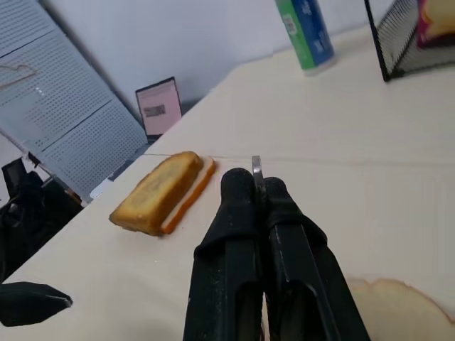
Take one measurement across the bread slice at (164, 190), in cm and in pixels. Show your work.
Physical size ≈ 14.2 cm
Edge pixels: (130, 229), (196, 154)
Size in the image = sqrt((196 - 130)^2 + (229 - 154)^2) = 100 px
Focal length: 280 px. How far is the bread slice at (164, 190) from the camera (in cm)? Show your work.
Distance from the camera = focal length * physical size / size in the image = 280 * 14.2 / 100 = 39.8 cm
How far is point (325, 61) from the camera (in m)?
0.47
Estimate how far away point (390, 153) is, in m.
0.26
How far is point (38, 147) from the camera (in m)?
1.28
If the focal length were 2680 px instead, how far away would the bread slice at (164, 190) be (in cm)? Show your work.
Distance from the camera = focal length * physical size / size in the image = 2680 * 14.2 / 100 = 380.6 cm
